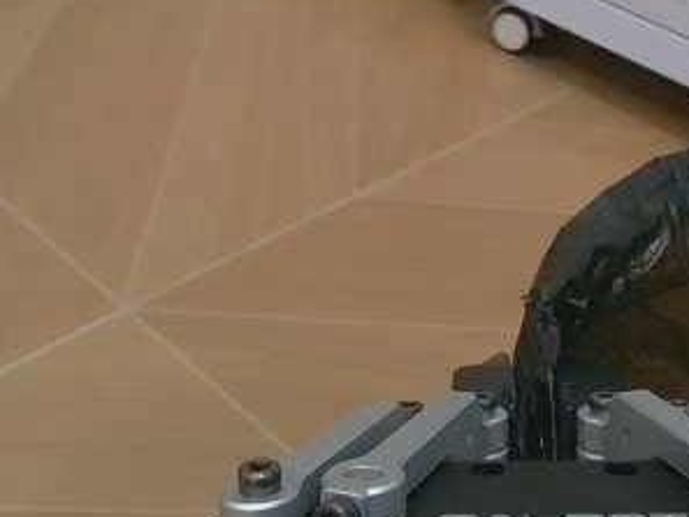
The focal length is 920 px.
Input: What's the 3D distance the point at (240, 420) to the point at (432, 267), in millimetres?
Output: Roughly 188 millimetres in a straight line.
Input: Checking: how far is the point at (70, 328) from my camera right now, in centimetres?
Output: Its depth is about 57.8 centimetres.
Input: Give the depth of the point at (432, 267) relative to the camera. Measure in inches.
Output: I'd say 25.7 inches.
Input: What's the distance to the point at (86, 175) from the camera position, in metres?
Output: It's 0.699 metres away.
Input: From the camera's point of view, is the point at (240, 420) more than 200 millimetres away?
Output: Yes.
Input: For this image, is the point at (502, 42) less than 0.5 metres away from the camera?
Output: No.
